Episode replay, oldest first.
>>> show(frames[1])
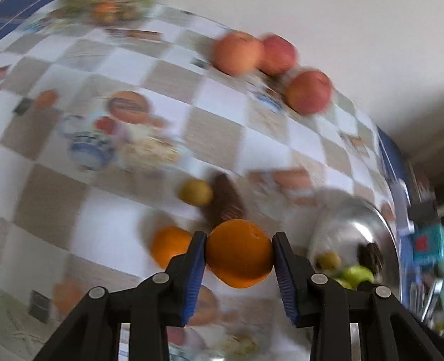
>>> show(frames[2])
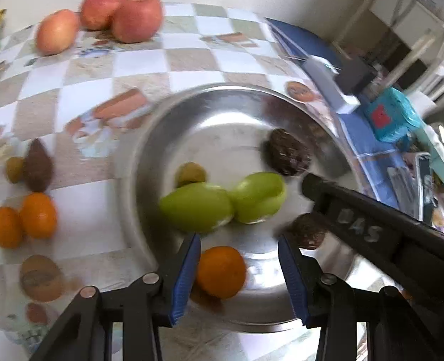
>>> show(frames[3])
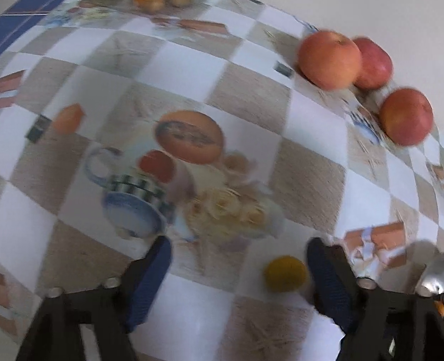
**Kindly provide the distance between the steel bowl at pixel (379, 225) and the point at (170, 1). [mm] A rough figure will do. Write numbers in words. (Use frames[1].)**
five hundred forty-two millimetres

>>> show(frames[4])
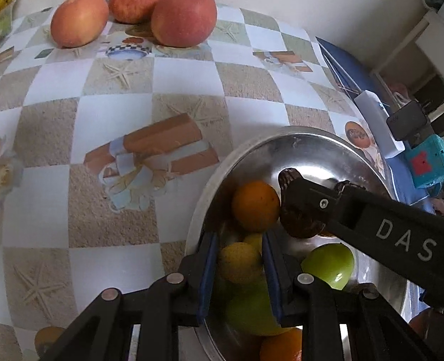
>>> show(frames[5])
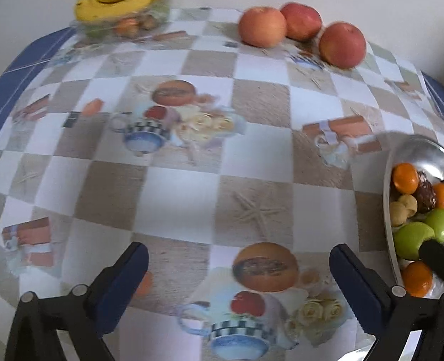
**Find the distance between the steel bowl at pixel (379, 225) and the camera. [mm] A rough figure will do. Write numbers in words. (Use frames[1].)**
two hundred sixty-nine millimetres

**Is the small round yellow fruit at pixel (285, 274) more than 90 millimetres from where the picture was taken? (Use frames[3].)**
yes

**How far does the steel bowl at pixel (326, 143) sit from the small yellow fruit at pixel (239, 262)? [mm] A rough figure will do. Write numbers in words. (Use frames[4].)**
one hundred thirty-five millimetres

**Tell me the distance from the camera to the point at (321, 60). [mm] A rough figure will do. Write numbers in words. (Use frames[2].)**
three hundred eighteen millimetres

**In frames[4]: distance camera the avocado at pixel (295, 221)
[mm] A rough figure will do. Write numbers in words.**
one hundred thirty-seven millimetres

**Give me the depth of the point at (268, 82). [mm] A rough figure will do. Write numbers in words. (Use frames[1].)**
three hundred twenty-eight millimetres

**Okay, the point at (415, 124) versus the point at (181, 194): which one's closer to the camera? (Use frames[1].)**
the point at (181, 194)

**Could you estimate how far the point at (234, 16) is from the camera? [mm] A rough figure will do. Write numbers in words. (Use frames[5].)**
three hundred twenty-six millimetres

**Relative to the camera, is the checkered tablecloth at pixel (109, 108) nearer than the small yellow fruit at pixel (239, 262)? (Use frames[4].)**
no

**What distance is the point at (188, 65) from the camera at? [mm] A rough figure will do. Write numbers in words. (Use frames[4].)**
two hundred millimetres

